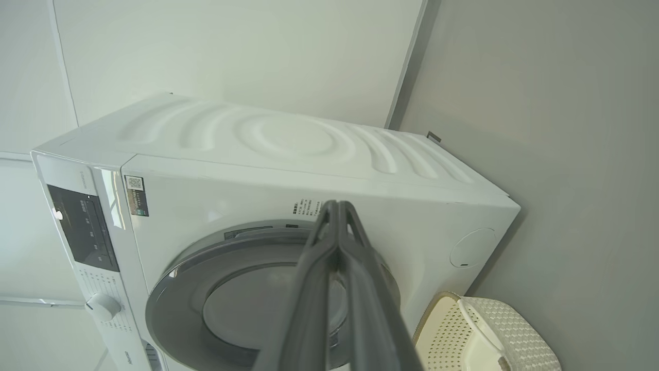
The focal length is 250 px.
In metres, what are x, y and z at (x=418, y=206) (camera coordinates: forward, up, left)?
(0.421, -0.040, -0.153)

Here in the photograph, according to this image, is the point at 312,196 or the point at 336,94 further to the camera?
the point at 336,94

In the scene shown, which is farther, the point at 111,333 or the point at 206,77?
the point at 206,77

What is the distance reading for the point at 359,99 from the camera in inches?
35.84

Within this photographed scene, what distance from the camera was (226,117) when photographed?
555mm

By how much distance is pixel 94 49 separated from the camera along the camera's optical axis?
28.97 inches

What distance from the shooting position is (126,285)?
40.2 centimetres

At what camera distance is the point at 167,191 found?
0.33m

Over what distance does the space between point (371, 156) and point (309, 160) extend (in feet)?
0.53

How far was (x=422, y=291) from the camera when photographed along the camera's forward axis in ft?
1.74

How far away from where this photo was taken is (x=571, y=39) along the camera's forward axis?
428 millimetres

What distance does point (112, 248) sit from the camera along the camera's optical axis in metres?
0.36

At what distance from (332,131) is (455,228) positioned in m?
0.36

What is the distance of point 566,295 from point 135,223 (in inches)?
26.20

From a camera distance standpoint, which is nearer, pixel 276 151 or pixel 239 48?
pixel 276 151

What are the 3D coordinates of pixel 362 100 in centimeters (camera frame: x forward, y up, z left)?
(91.4, 29.3, -13.0)

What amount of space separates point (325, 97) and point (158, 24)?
54.6 cm
